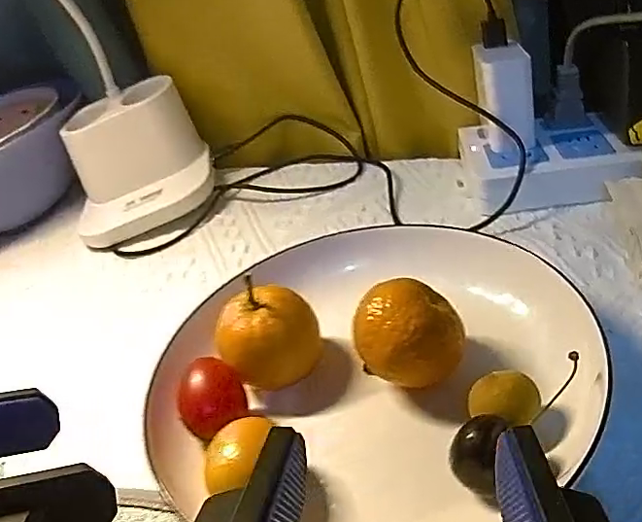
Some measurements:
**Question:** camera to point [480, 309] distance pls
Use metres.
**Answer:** 0.253m

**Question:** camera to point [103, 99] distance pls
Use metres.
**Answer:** 0.420m

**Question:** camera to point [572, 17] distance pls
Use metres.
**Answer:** 0.357m

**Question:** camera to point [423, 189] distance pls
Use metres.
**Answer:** 0.373m

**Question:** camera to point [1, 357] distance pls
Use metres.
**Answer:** 0.316m

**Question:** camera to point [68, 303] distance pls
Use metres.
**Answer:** 0.347m

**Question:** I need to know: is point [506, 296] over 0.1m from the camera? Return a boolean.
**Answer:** true

